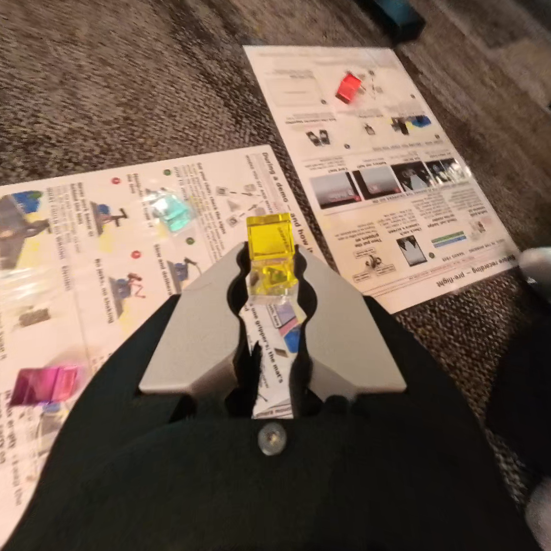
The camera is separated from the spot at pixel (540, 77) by 53.4 cm.
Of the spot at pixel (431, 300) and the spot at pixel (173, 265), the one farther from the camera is the spot at pixel (431, 300).
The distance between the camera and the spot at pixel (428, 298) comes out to 29.0 cm.
